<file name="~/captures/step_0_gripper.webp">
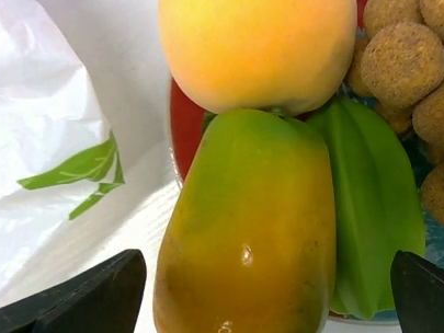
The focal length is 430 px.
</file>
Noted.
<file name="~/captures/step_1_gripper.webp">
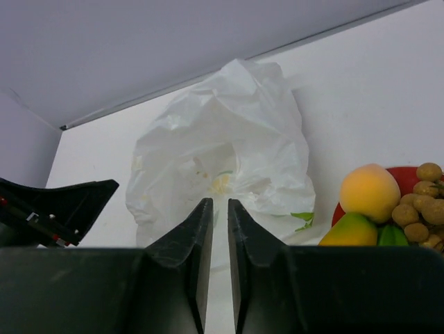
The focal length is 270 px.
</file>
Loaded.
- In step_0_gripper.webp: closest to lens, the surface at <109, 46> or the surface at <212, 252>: The surface at <212, 252>
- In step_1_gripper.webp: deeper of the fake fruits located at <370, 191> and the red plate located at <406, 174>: The red plate
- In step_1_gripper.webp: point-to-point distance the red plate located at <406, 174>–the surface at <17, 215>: 499 mm
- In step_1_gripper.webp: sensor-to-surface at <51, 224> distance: 269 mm
